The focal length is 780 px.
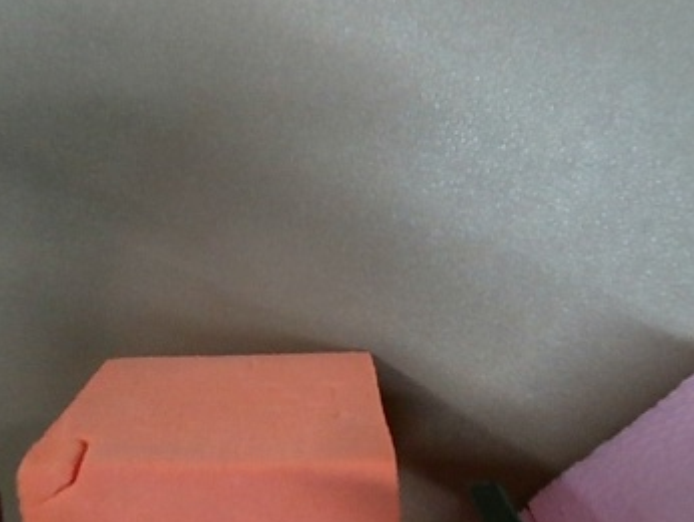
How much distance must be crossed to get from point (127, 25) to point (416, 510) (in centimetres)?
12.8

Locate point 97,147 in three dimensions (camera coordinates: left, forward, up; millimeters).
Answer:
(56, 169, 25)

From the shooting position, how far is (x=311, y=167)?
0.171 metres

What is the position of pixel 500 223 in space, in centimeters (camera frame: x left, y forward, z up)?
(-3.3, 17.4, 0.8)

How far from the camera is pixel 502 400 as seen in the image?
0.181 meters

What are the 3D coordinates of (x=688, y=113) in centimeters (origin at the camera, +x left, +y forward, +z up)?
(-7.3, 17.1, 3.2)

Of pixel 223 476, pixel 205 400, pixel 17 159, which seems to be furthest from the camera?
pixel 17 159

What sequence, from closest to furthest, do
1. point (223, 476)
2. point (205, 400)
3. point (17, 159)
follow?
point (223, 476)
point (205, 400)
point (17, 159)

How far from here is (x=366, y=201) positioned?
0.173 meters

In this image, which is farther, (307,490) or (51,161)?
(51,161)

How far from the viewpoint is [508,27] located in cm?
16.7

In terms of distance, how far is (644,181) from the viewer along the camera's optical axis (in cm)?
17.3

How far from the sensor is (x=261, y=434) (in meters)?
0.133

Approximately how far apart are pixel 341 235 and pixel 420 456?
0.054 m

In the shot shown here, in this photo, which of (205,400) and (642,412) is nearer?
(205,400)

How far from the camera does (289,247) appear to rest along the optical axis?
6.85 inches

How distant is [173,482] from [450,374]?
0.077m

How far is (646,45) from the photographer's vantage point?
16.8cm

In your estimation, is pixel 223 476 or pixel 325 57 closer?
pixel 223 476

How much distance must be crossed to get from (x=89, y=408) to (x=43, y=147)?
6.1 centimetres

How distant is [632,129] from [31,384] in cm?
14.7

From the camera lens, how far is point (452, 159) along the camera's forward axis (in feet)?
0.562
